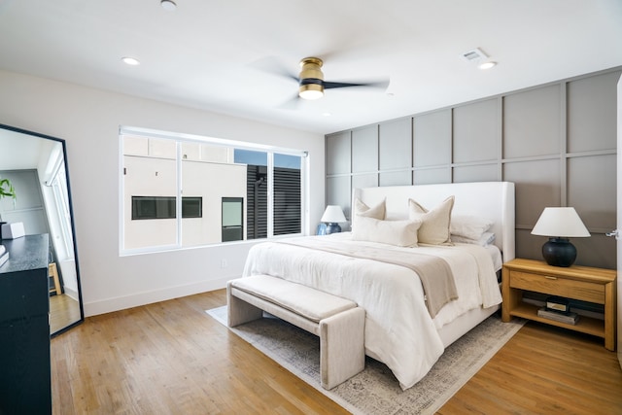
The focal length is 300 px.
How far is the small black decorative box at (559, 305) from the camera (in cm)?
283.1
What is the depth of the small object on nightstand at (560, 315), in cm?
276.2
